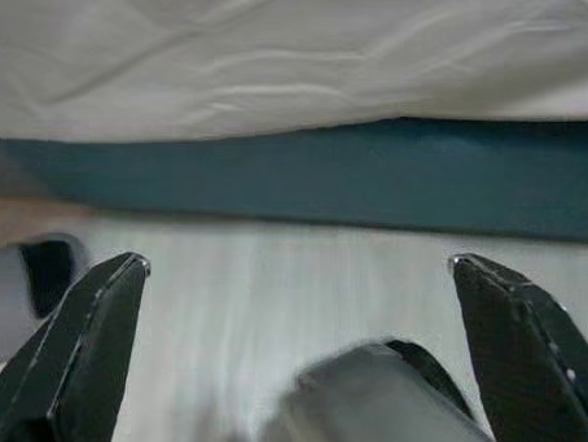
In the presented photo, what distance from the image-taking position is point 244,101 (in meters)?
0.379

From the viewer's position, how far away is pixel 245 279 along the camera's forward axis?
0.583 metres

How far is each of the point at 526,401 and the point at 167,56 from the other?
0.325 meters

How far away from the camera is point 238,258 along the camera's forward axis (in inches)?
23.35

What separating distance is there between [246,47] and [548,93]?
0.206 metres

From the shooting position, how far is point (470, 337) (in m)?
0.110

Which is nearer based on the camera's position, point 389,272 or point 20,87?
point 20,87

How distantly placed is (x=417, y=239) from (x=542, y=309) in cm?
53.2

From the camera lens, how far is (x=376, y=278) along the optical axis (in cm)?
58.8

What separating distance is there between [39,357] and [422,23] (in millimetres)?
301

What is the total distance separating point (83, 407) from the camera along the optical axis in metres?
0.072

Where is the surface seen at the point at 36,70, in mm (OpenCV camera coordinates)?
(-183, -107, 357)

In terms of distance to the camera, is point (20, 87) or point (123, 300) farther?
point (20, 87)

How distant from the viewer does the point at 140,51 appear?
1.133ft

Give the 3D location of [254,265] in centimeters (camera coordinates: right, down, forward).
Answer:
(-4.5, 4.9, 59.0)

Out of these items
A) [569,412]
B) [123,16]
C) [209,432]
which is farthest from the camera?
[209,432]

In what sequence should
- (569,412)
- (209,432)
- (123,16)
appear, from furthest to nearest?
(209,432), (123,16), (569,412)

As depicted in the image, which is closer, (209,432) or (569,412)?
(569,412)

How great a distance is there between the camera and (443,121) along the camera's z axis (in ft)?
1.381

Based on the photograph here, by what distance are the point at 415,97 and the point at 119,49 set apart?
8.06 inches

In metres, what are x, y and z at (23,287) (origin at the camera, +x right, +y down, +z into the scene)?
(-0.258, 0.063, 0.491)

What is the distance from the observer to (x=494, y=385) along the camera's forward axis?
0.320 ft

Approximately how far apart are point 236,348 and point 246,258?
0.099 meters
